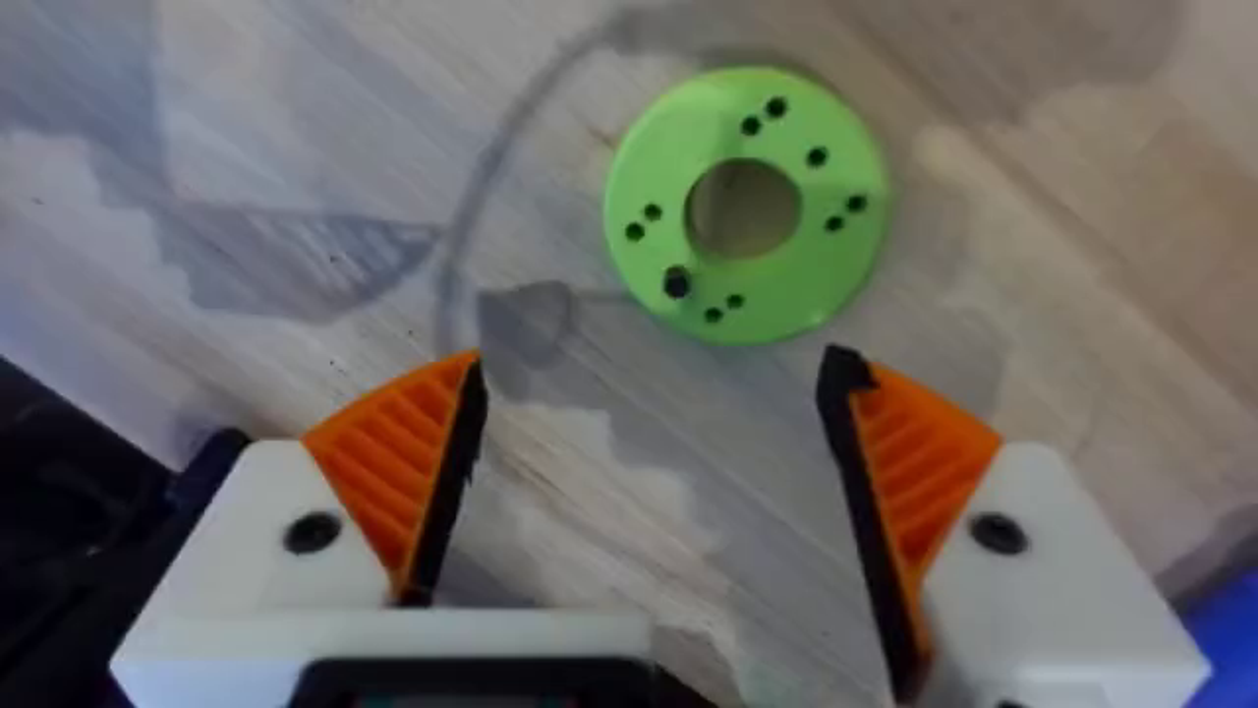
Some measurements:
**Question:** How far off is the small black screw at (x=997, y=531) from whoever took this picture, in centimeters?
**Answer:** 14.6 cm or so.

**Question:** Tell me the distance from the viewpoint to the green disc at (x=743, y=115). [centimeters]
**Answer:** 21.0 cm, roughly.

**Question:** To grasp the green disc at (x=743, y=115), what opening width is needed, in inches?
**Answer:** 3.4 in wide.

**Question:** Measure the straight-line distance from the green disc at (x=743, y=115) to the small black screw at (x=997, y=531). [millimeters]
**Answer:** About 130 mm apart.

